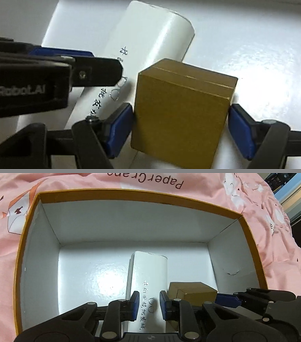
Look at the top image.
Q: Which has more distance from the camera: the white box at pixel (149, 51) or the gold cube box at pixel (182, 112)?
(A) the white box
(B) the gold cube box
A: A
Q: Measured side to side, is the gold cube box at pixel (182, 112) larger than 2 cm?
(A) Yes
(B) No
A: A
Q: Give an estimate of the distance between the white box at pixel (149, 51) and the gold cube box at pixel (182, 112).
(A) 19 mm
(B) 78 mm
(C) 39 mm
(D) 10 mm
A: B
